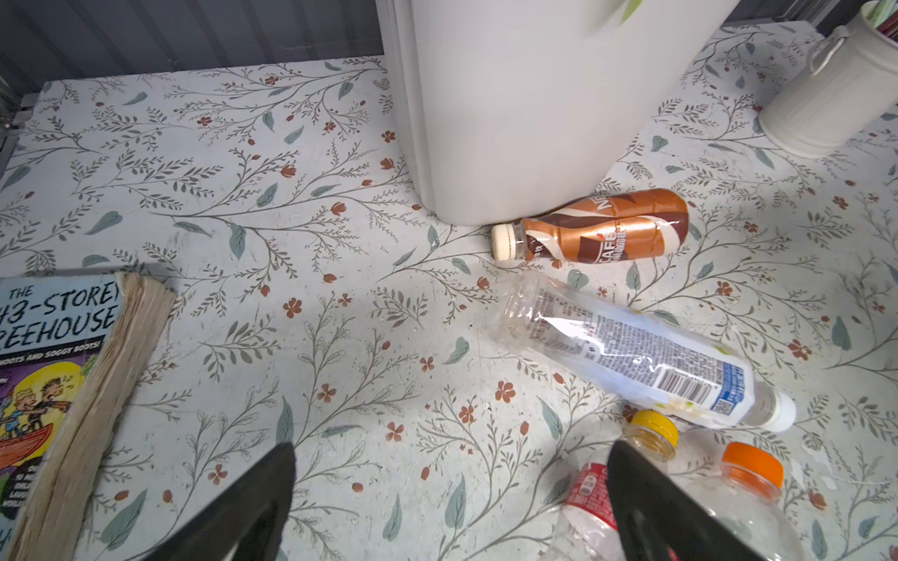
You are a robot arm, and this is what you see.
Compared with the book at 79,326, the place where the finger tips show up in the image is lower.
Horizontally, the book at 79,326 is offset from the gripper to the left.
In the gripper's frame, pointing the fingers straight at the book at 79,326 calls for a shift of 27.7 cm left and 4.7 cm down.
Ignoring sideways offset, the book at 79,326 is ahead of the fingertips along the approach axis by 14.0 cm.
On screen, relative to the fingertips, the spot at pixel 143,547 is lower.
